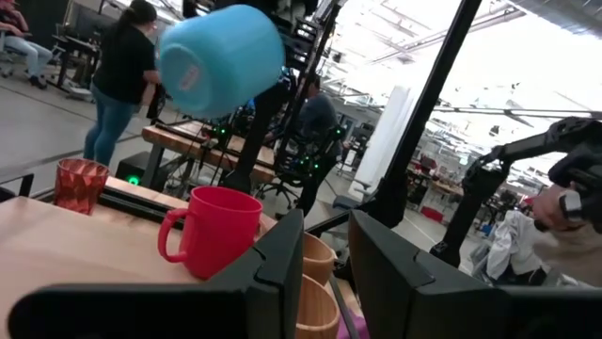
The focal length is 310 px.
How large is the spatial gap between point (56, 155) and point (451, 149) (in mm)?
5299

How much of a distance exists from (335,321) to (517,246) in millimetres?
2653

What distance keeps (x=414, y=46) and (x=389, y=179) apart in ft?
14.765

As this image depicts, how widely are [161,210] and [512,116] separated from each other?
5.273 meters

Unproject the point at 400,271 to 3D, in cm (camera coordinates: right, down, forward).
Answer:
(2.0, 2.1, 6.4)

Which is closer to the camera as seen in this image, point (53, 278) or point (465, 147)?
point (53, 278)

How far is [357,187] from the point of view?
3855 millimetres

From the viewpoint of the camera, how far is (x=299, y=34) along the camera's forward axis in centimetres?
37.4

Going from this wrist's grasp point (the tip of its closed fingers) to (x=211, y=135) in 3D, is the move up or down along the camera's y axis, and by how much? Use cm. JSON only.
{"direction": "up", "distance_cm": 27.3}

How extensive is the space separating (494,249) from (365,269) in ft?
9.630

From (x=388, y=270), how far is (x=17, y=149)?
3969 mm

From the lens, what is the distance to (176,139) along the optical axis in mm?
1797

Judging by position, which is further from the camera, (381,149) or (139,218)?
(381,149)

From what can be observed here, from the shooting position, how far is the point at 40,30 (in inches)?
184.08

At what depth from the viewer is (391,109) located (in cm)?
421.0

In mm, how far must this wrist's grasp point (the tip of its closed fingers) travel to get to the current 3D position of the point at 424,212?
5313

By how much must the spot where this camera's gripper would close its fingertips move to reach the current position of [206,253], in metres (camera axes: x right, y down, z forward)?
(-0.117, 0.071, 0.227)

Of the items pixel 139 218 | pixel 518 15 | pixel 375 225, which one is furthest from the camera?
pixel 518 15

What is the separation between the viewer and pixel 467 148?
192.46 inches

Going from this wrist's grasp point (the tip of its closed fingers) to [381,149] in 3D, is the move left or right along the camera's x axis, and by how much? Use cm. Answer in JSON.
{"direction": "right", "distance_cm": 102.5}

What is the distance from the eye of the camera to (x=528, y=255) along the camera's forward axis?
2.277 m

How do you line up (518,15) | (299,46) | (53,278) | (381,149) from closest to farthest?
(53,278) → (299,46) → (518,15) → (381,149)

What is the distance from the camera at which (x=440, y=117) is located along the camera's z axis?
497.5 cm

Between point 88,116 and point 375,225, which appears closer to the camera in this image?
point 375,225

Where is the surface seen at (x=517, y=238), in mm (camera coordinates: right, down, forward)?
(1659, 512, 2326)

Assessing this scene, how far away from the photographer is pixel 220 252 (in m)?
0.339

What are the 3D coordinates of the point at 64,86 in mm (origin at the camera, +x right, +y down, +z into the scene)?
(-4085, -1475, 5161)
